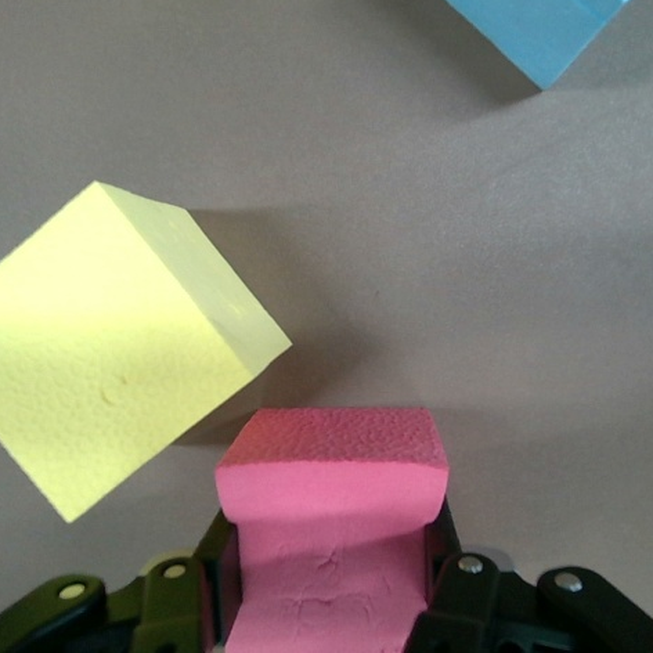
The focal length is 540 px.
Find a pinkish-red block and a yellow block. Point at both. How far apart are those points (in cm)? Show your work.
Pinkish-red block: pixel (332, 493), depth ≈ 13.1 cm
Yellow block: pixel (114, 328), depth ≈ 12.6 cm
Offset in the image plane ≈ 6.5 cm
Depth offset = 13.1 - 12.6 = 0.5 cm
Straight-line distance = sqrt(offset in the image plane^2 + depth offset^2) = sqrt(6.5^2 + 0.5^2) = 6.5 cm
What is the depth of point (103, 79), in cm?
18.2
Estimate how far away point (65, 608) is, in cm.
10.0
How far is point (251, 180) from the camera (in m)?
0.18
